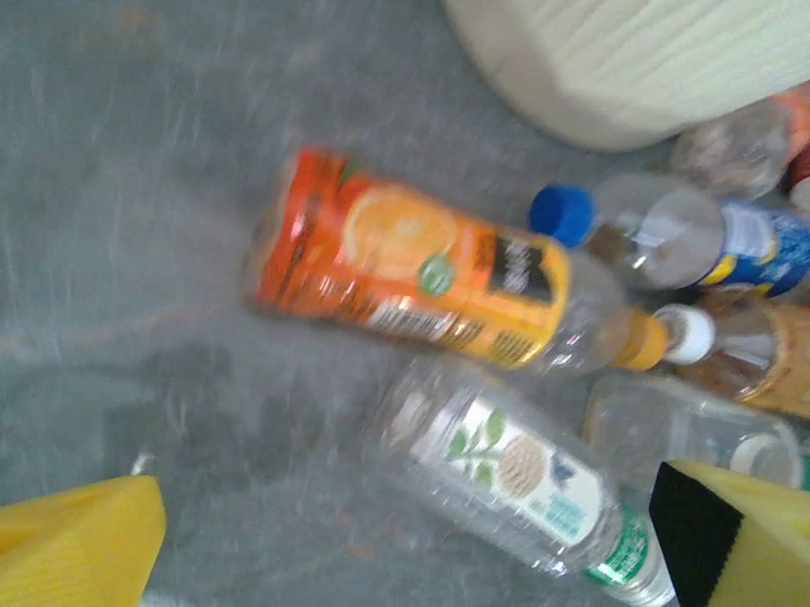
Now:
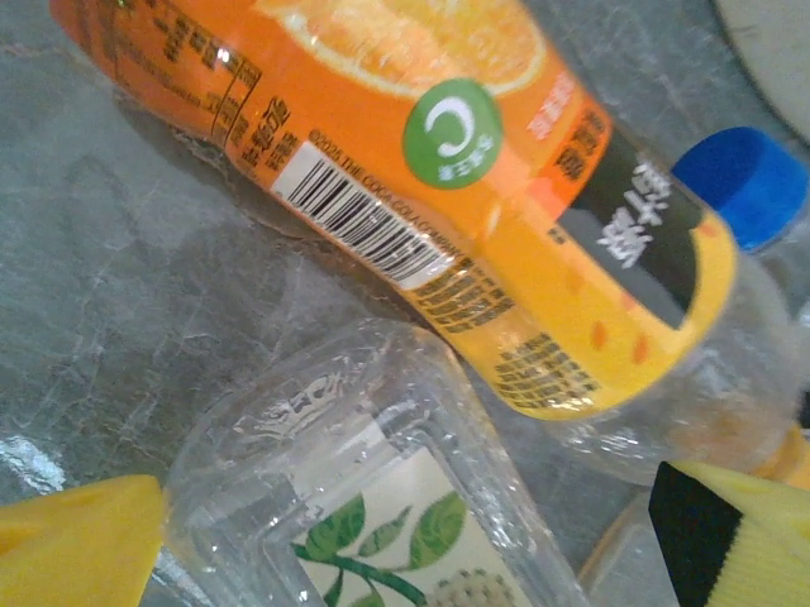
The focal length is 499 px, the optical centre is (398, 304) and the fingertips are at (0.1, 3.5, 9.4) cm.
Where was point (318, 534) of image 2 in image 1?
[450, 450]
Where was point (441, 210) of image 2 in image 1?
[440, 305]
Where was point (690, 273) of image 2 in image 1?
[549, 278]
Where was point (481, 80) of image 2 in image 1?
[437, 252]
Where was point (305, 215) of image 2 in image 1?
[382, 329]
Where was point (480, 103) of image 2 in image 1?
[440, 260]
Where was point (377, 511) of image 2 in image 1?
[468, 430]
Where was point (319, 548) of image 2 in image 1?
[453, 455]
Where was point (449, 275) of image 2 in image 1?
[453, 326]
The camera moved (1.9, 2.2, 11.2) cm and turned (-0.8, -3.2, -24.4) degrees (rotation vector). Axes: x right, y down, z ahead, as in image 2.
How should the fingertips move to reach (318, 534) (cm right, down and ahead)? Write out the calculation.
Same point in image 1: (450, 450)
Lens distortion: small
With the camera's turn undone = (450, 450) rotated by (0.8, 3.2, 24.4) degrees = (414, 457)
Shift in x = 414 - 318 = 96 px
Pixels from centre = 414 - 398 = 16 px
Depth = (focal length * move right - pixels from centre * move ahead) / shift = (499 * 1.9 - 16 * 11.2) / 96 = (948.1 - 179.2) / 96 = 768.9 / 96 = 8.0 cm
Right of the camera = (x - centre x) * depth / focal length = (318 - 398) * 8.0 / 499 = -1.3 cm
Down from the camera = (y - centre y) * depth / focal length = (534 - 304) * 8.0 / 499 = 3.7 cm
Offset = (right, down, depth) - fingertips = (-1.3, 3.7, 8.0) - (0.1, 3.5, 9.4) = (-1.4, 0.2, -1.4) cm
Is that point where the fingertips would close? yes
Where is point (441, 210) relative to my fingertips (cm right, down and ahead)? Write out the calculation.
Same point in image 1: (440, 305)
Lens distortion: small
With the camera's turn undone = (440, 305) rotated by (0.8, 3.2, 24.4) degrees = (465, 321)
Shift in y = 321 - 210 = 111 px
Pixels from centre = 321 - 304 = 17 px
Depth = (focal length * move down - pixels from centre * move ahead) / shift = (499 * 2.2 - 17 * 11.2) / 111 = (1097.8 - 190.4) / 111 = 907.4 / 111 = 8.2 cm
Right of the camera = (x - centre x) * depth / focal length = (441 - 398) * 8.2 / 499 = 0.7 cm
Down from the camera = (y - centre y) * depth / focal length = (210 - 304) * 8.2 / 499 = -1.5 cm
Offset = (right, down, depth) - fingertips = (0.7, -1.5, 8.2) - (0.1, 3.5, 9.4) = (0.6, -5.0, -1.2) cm
Is that point where the fingertips would close? no
